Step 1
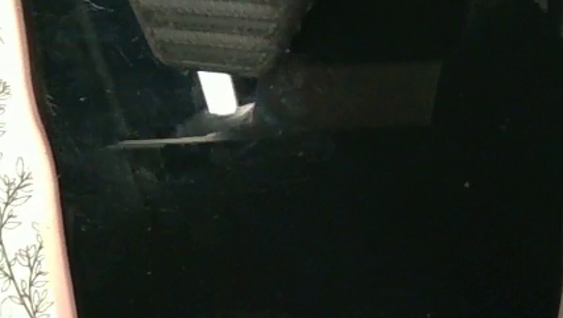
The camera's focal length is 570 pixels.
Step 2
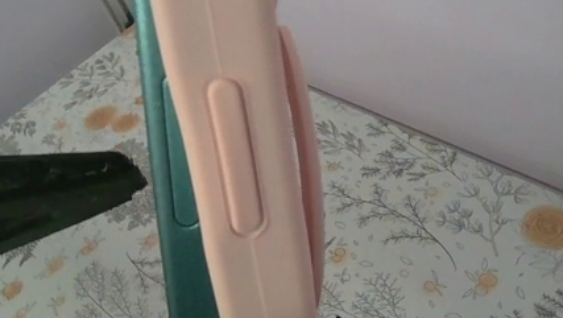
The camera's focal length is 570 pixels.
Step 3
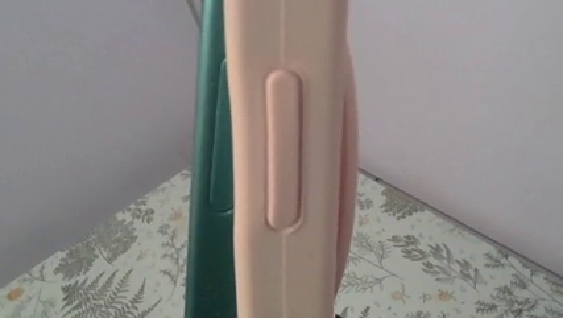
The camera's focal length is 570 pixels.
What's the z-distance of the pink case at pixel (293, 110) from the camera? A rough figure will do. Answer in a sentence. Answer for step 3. The distance from the camera to the pink case at pixel (293, 110) is 63 mm.
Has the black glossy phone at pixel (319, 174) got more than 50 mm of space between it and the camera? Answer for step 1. Yes.
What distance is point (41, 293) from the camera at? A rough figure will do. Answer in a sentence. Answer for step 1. The distance between the lens and point (41, 293) is 184 mm.
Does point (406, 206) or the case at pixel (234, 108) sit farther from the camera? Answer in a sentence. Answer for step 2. Of the two, point (406, 206) and the case at pixel (234, 108), the farther is point (406, 206).
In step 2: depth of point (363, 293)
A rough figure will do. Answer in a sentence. The camera sees point (363, 293) at a depth of 429 mm.
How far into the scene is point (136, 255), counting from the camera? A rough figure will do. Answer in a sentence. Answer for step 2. Point (136, 255) is at a depth of 517 mm.
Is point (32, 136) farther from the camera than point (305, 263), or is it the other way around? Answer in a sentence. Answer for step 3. Between point (32, 136) and point (305, 263), the more distant from the lens is point (32, 136).
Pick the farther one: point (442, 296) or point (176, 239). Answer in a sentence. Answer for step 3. In terms of distance to the camera, between point (442, 296) and point (176, 239) the larger belongs to point (176, 239).
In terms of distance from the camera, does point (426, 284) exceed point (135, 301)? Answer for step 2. No.
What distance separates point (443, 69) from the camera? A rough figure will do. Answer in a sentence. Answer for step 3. Along the camera's viewing axis, point (443, 69) is 443 mm out.
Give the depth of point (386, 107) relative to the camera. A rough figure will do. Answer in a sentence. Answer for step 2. Relative to the camera, point (386, 107) sits at a depth of 541 mm.
